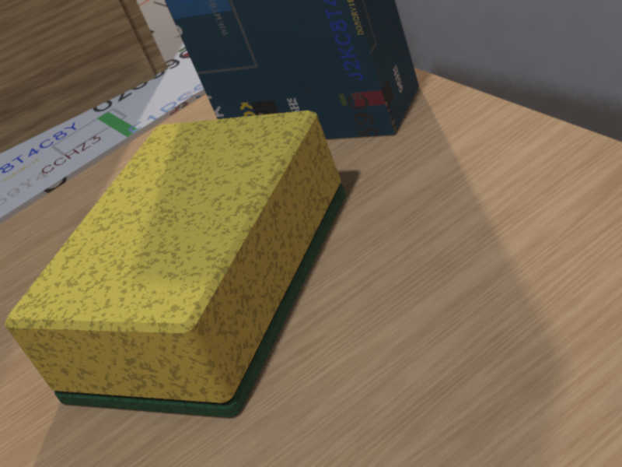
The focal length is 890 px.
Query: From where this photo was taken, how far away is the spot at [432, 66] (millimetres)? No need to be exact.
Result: 1107 mm
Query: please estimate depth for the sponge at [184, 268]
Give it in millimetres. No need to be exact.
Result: 280 mm
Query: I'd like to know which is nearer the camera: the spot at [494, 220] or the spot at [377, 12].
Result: the spot at [494, 220]
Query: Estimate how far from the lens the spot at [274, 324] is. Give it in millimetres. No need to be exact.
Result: 301 mm
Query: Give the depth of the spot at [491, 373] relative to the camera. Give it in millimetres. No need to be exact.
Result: 261 mm
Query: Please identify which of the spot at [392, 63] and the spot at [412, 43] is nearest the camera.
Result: the spot at [392, 63]
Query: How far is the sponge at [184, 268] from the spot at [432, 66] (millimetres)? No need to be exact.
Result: 877 mm
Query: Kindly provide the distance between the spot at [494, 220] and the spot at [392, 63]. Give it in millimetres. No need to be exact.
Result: 96 mm
